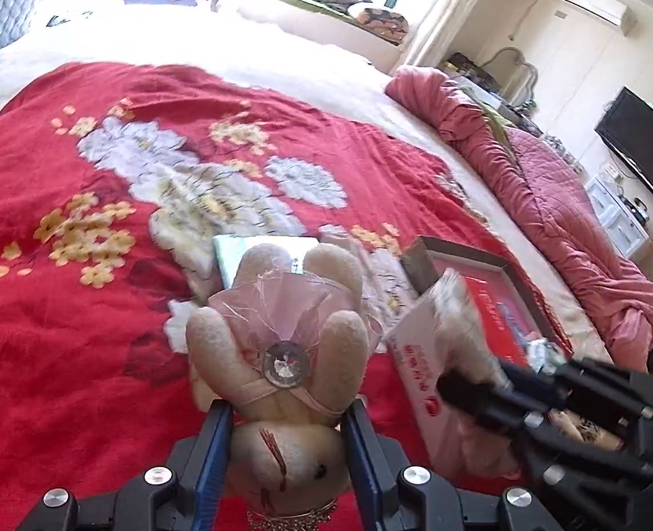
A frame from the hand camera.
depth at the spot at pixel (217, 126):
17 inches
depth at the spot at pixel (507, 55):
106 inches
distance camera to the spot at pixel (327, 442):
4 inches
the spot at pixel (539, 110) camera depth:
94 inches
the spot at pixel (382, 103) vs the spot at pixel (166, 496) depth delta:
38 inches
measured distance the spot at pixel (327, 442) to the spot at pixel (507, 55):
152 inches
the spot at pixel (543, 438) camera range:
4 inches
